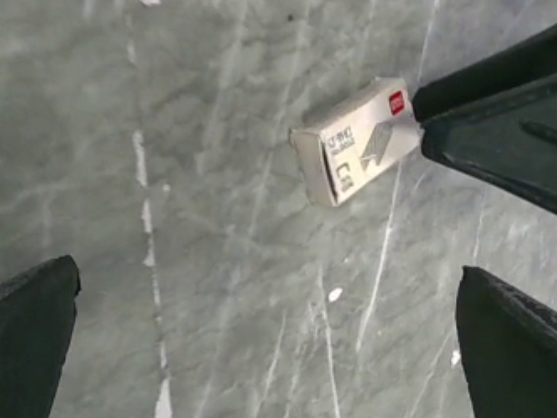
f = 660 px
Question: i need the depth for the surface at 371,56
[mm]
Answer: 278 millimetres

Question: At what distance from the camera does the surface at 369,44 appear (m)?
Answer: 0.276 metres

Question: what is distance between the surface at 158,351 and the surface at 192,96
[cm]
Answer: 8.8 centimetres

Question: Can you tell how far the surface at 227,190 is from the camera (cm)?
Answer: 23.7 centimetres

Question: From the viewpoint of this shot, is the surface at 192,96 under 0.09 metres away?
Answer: No

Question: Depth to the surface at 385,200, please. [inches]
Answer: 11.6 inches

